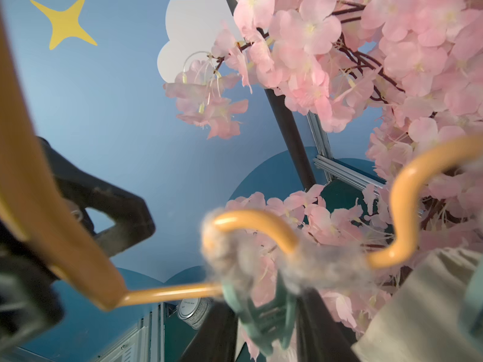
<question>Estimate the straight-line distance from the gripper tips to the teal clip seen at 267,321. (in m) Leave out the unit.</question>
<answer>0.015</answer>
